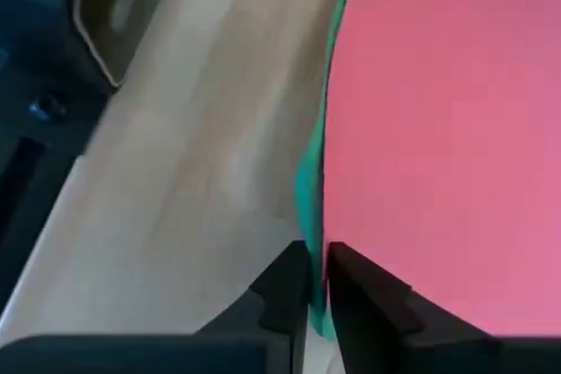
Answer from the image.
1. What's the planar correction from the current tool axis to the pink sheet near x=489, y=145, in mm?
right by 57 millimetres, then up by 29 millimetres
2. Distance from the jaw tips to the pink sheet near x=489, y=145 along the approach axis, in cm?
2.6 centimetres
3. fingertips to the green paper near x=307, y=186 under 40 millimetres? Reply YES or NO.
YES
